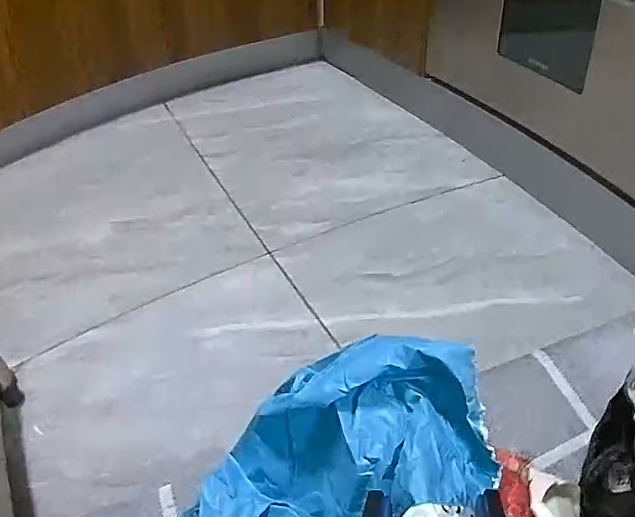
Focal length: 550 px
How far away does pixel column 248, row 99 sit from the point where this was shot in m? 1.31
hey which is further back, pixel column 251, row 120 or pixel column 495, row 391 pixel column 251, row 120
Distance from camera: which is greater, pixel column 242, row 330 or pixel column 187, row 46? pixel column 187, row 46
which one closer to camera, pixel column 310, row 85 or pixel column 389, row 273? pixel column 389, row 273
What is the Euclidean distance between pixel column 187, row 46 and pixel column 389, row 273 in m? 0.88
